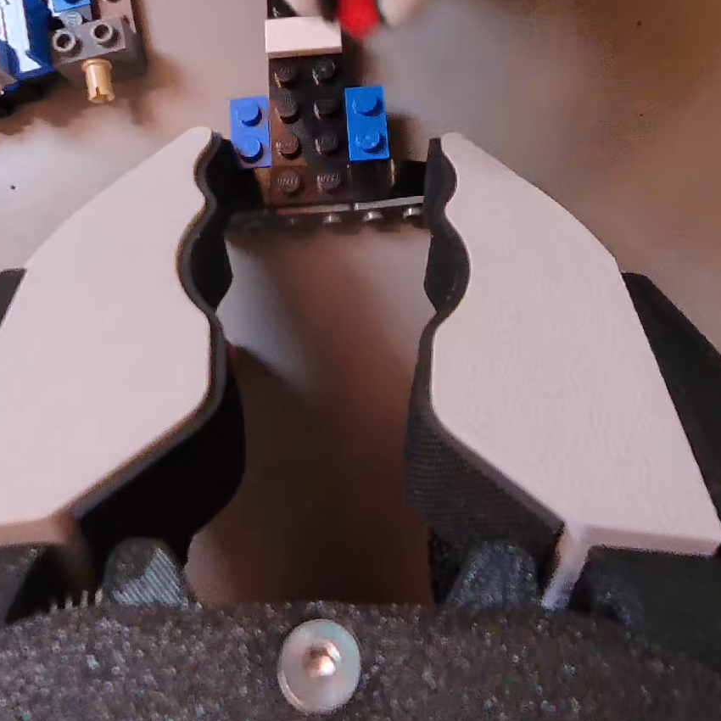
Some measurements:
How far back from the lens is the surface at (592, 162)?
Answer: Looks like 5.5 inches.
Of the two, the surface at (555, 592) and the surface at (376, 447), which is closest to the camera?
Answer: The surface at (555, 592) is nearer.
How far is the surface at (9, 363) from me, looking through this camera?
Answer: 3.1 inches from the camera.
